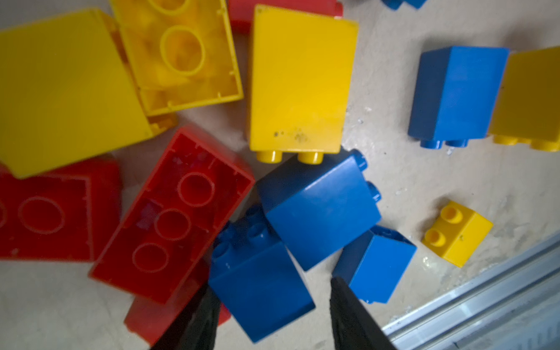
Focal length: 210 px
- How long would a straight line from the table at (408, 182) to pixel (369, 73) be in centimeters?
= 6.4
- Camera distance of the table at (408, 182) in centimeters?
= 12.6
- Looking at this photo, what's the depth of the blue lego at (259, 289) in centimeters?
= 8.7
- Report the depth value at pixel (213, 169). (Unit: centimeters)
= 8.4
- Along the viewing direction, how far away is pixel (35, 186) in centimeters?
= 7.0
